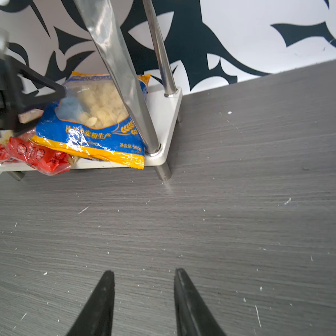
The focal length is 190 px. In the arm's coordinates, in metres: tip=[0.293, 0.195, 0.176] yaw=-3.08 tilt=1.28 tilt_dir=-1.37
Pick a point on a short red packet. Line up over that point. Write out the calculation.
Short red packet: pixel (40, 155)
Spot straight below the gripper: (206, 327)
Gap right in the picture ~ -0.232 m
Gap up in the picture ~ 0.239 m
Picture right, in the arm's axes = (cos(yaw), sin(yaw)) = (cos(-3.08), sin(-3.08)) = (-0.998, -0.062)
Picture up, in the arm's axes = (-sin(yaw), cos(yaw)) = (0.062, -0.998)
Move = gap right * picture right + gap up * picture up = -0.232 * (-0.998, -0.062) + 0.239 * (0.062, -0.998) = (0.246, -0.224) m
Target = tip + move = (0.293, 0.195) + (0.246, -0.224) = (0.539, -0.029) m
Distance to move = sqrt(0.246**2 + (-0.224)**2) = 0.333 m
Already lined up (within 0.02 m)? 0.333 >= 0.02, so no
